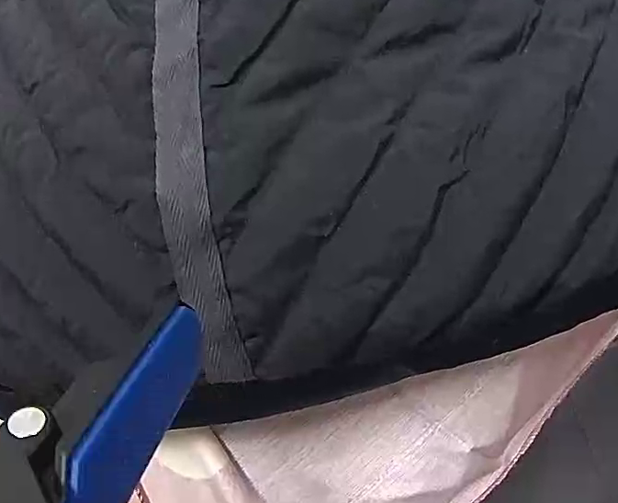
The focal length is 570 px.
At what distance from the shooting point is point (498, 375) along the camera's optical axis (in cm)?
32.9

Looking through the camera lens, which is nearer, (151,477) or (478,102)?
(478,102)

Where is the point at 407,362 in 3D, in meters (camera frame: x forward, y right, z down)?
(0.192, 0.033, 0.039)

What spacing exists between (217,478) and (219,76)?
27.4 cm

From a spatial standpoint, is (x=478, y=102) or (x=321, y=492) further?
(x=321, y=492)

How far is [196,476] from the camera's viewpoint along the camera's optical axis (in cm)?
35.0

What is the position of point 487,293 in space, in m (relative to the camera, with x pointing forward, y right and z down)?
(0.167, 0.054, 0.014)

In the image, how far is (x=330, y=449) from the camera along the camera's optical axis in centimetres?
34.0

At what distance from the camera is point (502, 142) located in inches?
6.10

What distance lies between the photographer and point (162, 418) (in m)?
0.10

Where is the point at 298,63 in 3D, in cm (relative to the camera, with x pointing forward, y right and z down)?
(16.1, -0.4, -5.5)

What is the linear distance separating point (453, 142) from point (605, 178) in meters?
0.05

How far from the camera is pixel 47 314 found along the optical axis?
0.598ft

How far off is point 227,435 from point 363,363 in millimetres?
208

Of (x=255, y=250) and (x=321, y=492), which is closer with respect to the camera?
(x=255, y=250)

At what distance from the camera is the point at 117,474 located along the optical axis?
8.4cm

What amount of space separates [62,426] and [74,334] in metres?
0.11

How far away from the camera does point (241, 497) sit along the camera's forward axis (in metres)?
0.34

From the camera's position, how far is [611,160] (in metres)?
0.15

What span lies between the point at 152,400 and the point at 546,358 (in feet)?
1.01

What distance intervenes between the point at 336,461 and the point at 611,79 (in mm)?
274
